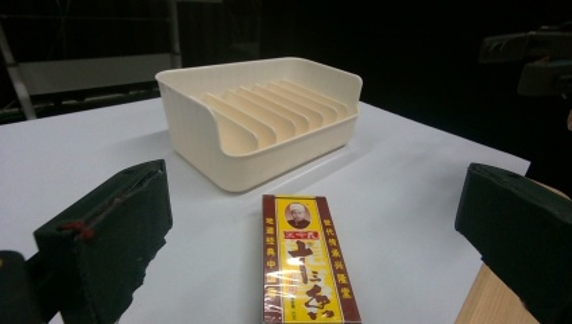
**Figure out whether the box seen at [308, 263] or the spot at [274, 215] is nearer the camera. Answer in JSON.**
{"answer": "box seen at [308, 263]"}

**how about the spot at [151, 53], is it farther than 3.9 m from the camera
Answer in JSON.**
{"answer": false}

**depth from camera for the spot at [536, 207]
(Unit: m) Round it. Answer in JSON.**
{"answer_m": 0.06}

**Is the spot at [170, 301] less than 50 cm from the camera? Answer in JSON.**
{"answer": true}

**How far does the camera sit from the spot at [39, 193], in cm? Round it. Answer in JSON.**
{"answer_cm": 27}

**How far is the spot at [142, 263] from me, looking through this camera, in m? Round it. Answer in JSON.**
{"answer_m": 0.07}

